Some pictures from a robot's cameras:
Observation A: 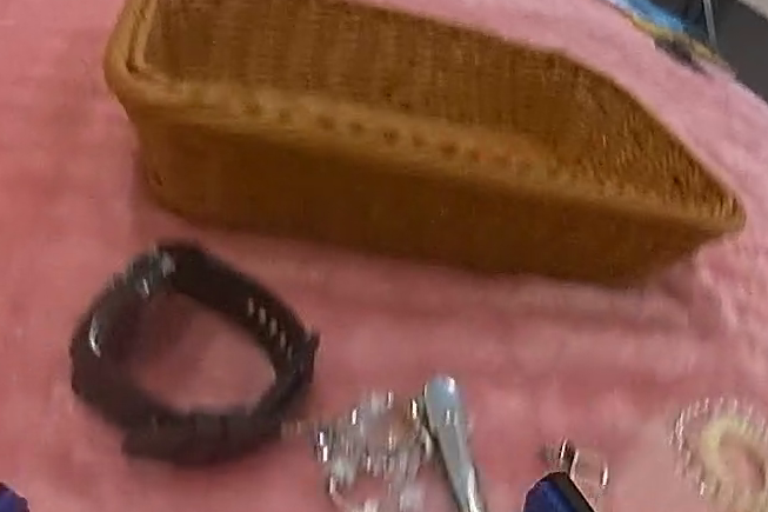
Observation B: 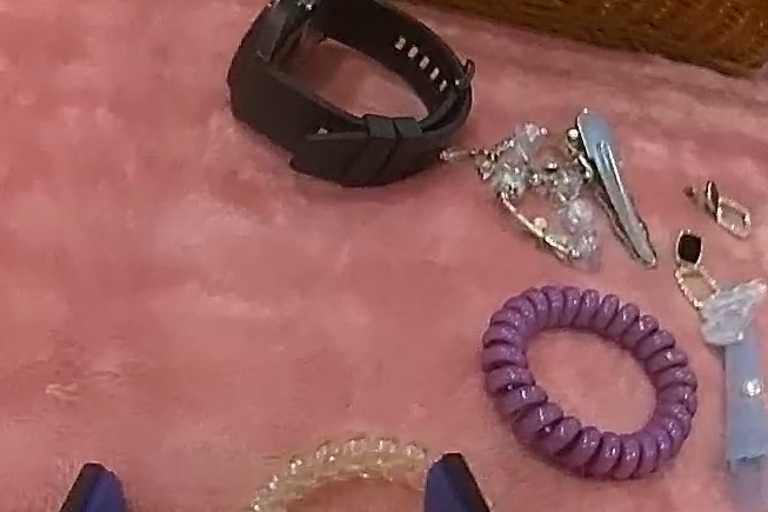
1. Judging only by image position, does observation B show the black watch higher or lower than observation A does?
higher
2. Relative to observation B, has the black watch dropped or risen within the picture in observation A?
dropped
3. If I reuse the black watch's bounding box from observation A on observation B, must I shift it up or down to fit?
up
